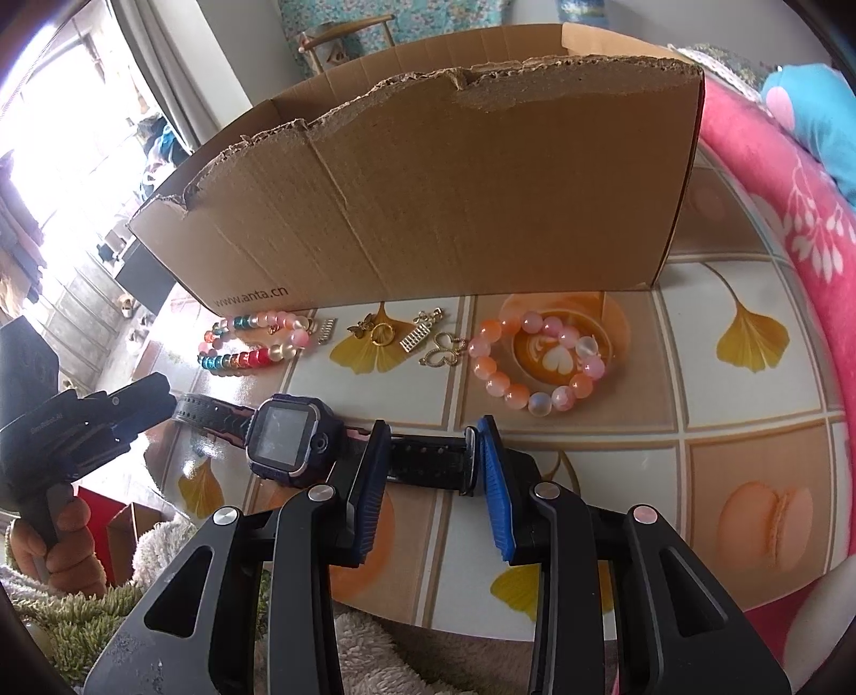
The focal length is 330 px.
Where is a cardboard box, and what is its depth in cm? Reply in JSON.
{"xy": [524, 172], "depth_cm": 9.9}
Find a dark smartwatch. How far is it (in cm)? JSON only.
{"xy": [292, 440], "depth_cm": 12.6}
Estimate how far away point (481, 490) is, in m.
0.11
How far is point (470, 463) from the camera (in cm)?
11.2
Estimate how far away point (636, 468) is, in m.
0.10
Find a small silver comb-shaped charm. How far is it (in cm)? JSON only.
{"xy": [411, 341], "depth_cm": 15.6}
